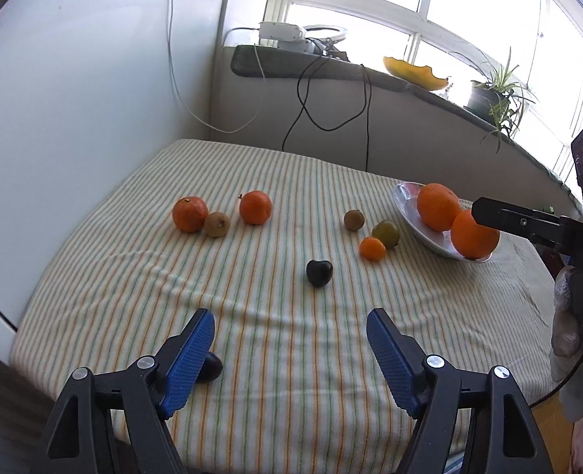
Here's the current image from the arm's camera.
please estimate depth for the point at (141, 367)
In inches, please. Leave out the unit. 2.5
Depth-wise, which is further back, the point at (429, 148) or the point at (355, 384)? point at (429, 148)
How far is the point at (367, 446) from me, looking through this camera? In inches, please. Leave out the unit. 4.7
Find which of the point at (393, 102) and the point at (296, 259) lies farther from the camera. point at (393, 102)
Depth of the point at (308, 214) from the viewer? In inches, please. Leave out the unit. 12.0
